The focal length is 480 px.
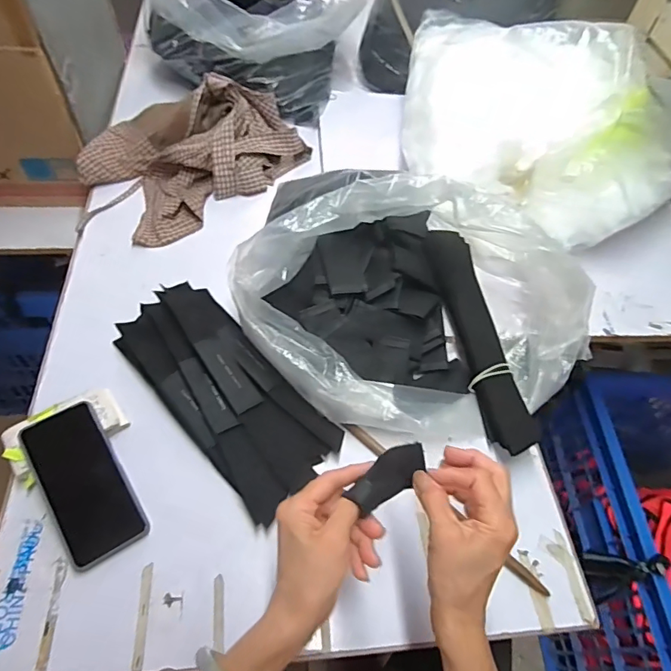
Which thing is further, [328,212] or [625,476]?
[625,476]

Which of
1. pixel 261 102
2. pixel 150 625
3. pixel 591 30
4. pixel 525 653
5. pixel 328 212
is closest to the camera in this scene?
pixel 150 625

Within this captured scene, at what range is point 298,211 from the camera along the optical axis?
55.7 cm

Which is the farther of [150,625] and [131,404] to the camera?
[131,404]

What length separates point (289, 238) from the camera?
22.85 inches

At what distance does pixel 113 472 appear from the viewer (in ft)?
1.700

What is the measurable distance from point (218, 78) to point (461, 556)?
0.783 metres

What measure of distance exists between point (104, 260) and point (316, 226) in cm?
35.8

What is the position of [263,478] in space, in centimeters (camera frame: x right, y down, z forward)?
(-8.0, 15.9, 52.2)

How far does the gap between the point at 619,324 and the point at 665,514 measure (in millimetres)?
602

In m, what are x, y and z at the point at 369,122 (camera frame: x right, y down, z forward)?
(0.065, -0.406, 0.920)

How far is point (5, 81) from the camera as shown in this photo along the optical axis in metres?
0.687

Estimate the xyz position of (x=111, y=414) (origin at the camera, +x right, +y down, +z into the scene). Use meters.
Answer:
(-0.261, 0.092, 0.548)

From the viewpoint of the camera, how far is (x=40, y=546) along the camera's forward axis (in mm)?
476

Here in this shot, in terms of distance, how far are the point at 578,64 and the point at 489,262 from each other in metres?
0.295

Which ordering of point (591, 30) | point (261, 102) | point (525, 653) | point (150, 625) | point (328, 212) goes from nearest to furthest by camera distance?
1. point (150, 625)
2. point (328, 212)
3. point (591, 30)
4. point (261, 102)
5. point (525, 653)

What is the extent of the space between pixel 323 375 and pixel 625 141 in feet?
1.950

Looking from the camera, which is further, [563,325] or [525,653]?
[525,653]

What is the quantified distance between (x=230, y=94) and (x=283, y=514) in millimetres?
703

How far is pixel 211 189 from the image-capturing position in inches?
31.05

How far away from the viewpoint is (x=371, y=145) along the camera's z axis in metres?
0.875

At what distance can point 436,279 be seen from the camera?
63.9 centimetres

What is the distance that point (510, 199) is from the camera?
723mm
